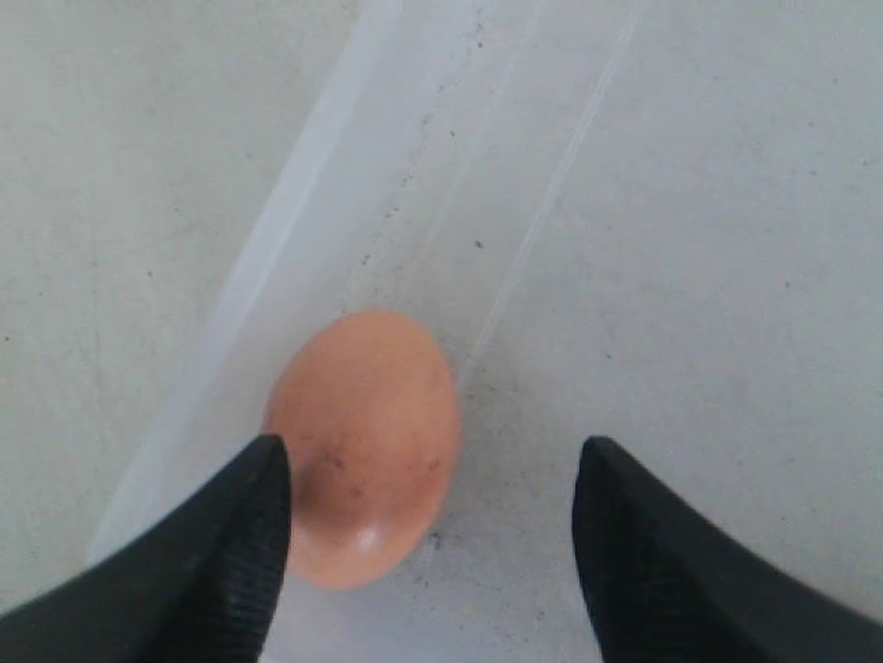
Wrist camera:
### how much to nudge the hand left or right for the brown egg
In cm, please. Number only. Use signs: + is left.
1.4

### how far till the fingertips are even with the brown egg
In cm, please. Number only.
1.9

